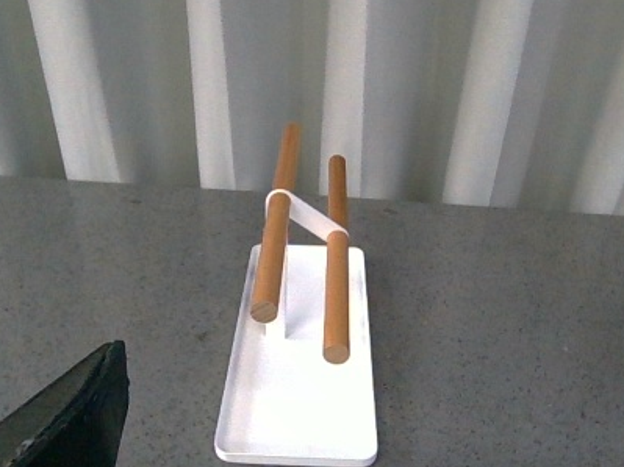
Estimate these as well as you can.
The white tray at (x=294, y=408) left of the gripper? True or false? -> True
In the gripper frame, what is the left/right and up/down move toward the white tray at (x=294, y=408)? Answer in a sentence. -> The sideways and vertical offset from the gripper's axis to the white tray at (x=294, y=408) is 2.6 cm left and 25.8 cm down.
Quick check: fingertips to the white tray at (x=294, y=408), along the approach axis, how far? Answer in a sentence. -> Moving straight along its axis, the tool tip reaches the level of the white tray at (x=294, y=408) after 24.6 cm.
